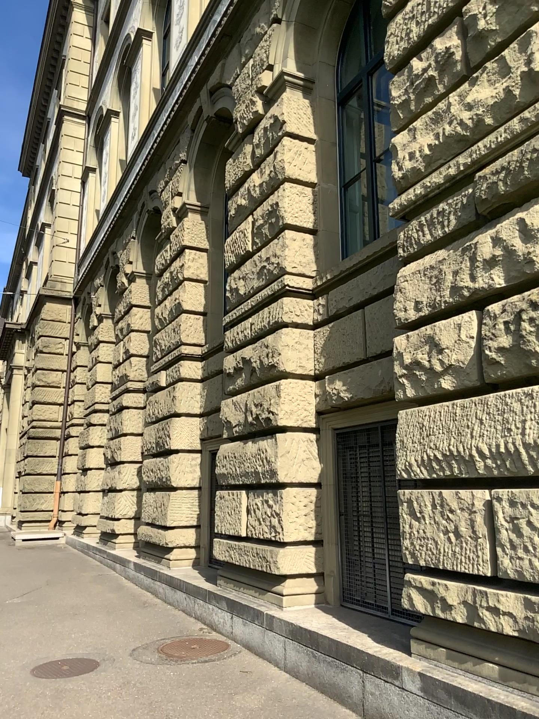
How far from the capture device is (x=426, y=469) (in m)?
3.65

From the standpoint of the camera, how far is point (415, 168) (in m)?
4.16

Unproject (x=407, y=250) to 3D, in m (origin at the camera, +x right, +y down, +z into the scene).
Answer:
(0.99, -0.72, 4.27)

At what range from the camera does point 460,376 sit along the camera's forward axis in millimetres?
3488

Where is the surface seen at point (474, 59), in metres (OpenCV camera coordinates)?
(1.29, -1.84, 3.76)

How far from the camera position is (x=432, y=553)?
3561 mm

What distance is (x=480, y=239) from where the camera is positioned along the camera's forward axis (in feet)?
11.5

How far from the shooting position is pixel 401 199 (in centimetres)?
426

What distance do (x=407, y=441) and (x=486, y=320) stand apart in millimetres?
949

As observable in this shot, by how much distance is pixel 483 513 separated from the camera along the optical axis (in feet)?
10.5

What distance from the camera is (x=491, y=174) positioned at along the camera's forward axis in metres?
3.53

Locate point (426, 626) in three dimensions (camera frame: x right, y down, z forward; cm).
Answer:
(93, 162, 353)

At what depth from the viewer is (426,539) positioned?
360cm

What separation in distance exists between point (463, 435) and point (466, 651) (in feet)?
3.86
